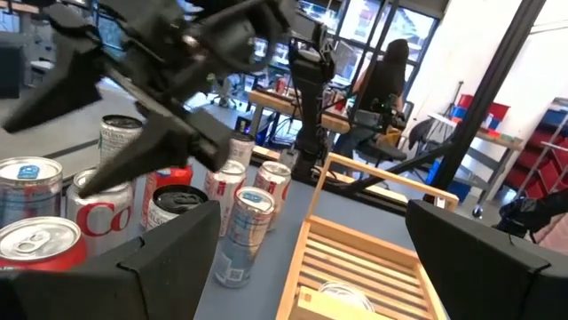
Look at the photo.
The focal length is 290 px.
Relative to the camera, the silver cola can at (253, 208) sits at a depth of 36 cm.
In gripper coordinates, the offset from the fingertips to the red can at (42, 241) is 21 cm left, 8 cm down and 9 cm forward.
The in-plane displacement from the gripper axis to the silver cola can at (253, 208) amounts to 5 cm left and 12 cm down.
